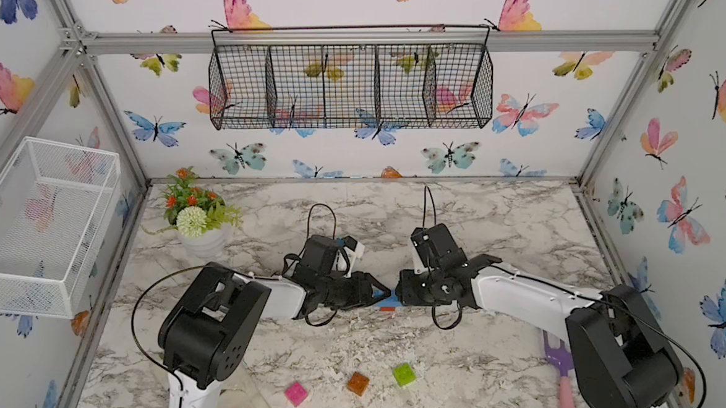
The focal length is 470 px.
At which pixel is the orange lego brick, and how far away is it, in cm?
(357, 383), 87.5 cm
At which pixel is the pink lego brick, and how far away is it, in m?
(296, 394), 0.863 m
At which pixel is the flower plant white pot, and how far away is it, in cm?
(200, 217), 93.9 cm
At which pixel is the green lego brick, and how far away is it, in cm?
(404, 375), 89.1 cm
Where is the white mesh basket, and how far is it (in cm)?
(44, 219), 89.4 cm
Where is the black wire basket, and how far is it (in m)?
(348, 76), 0.991 m
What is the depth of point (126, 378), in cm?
90.3
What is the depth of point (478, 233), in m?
1.128
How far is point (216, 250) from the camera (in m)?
1.064
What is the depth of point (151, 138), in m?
1.170
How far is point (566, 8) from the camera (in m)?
0.917
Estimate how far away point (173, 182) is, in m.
0.999
